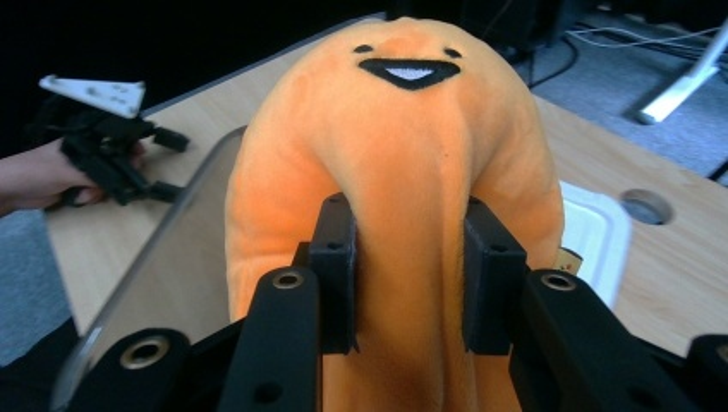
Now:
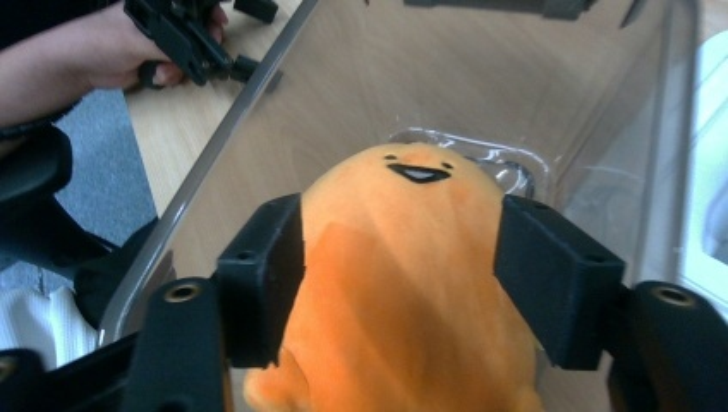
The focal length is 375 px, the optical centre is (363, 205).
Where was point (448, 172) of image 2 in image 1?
moved
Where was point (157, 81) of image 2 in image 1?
[79, 201]
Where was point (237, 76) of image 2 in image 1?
[156, 196]
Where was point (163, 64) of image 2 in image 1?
[88, 188]
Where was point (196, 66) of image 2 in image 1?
[120, 191]
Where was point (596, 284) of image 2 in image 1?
on the gripper
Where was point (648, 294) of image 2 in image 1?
on the gripper
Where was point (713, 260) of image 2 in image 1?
hidden
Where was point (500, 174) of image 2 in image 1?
hidden
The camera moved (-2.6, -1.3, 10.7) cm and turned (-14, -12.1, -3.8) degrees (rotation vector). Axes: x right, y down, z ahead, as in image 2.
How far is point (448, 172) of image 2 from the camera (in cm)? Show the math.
Match in image 1: it moved, so can't triangulate
Estimated depth ≈ 16.7 cm
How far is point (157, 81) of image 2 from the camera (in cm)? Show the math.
Match in image 1: (79, 201)
Lens distortion: small
Corrected for the turn = (79, 201) rotated by (14, 12.1, 3.8) degrees = (184, 98)
Shift in x = 184 - 157 = 27 px
Pixels from centre = 184 - 363 = -179 px
Depth = (focal length * move right - pixels from centre * move ahead) / shift = (375 * (-2.6) - (-179) * 10.7) / 27 = (-975 - (-1915.3)) / 27 = 940.3 / 27 = 34.8 cm
